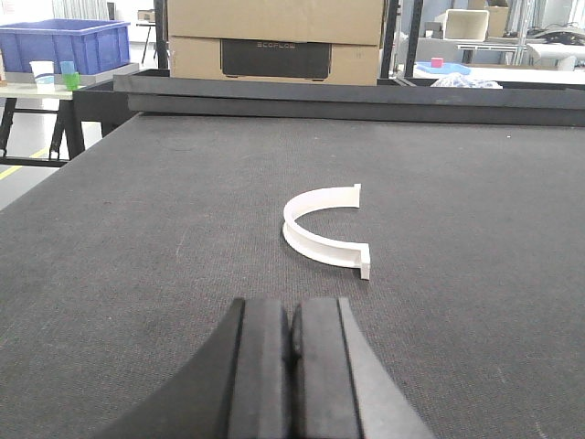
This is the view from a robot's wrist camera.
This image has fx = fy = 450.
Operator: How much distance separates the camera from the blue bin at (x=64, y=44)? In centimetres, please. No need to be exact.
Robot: 151 cm
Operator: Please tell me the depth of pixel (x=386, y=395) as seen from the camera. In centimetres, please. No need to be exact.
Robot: 8 cm
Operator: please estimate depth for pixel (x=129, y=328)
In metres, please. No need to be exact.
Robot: 0.35 m
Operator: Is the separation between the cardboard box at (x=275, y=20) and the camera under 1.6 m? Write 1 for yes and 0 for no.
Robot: 1
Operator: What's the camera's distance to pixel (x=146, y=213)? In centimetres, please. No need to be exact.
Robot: 55 cm
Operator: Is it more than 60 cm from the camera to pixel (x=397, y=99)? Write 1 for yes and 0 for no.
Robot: 1
